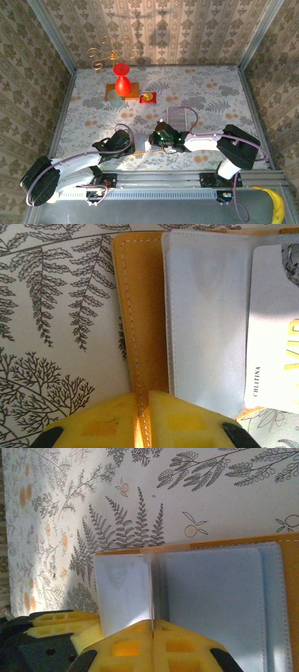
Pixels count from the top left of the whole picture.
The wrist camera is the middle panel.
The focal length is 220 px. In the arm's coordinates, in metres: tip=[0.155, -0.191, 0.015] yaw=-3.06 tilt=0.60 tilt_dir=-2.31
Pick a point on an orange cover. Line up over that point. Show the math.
Orange cover: pixel (139, 312)
Where the gripper would land: (139, 399)
Gap right in the image ~ -0.003 m
Gap up in the image ~ 0.039 m
Image right, in the arm's axes = (cos(yaw), sin(yaw)) = (cos(-3.06), sin(-3.06)) = (-0.997, -0.082)
Image up, in the arm's axes = (-sin(yaw), cos(yaw)) = (0.082, -0.997)
Move = gap right * image right + gap up * image up = -0.003 * (-0.997, -0.082) + 0.039 * (0.082, -0.997) = (0.006, -0.039) m
New position = tip + move = (0.155, -0.191) + (0.006, -0.039) = (0.161, -0.230) m
Length of the move = sqrt(0.006**2 + (-0.039)**2) = 0.039 m
Already lined up (within 0.02 m)? 0.039 >= 0.02, so no
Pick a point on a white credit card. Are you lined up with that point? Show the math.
White credit card: pixel (283, 339)
Where the gripper would land: (139, 399)
Gap right in the image ~ 0.066 m
Gap up in the image ~ 0.025 m
Image right, in the arm's axes = (cos(yaw), sin(yaw)) = (cos(-3.06), sin(-3.06)) = (-0.997, -0.082)
Image up, in the arm's axes = (-sin(yaw), cos(yaw)) = (0.082, -0.997)
Move = gap right * image right + gap up * image up = 0.066 * (-0.997, -0.082) + 0.025 * (0.082, -0.997) = (-0.064, -0.030) m
New position = tip + move = (0.155, -0.191) + (-0.064, -0.030) = (0.091, -0.221) m
Length of the move = sqrt((-0.064)**2 + (-0.030)**2) = 0.071 m
Lined up (within 0.02 m)? 0.071 >= 0.02, so no
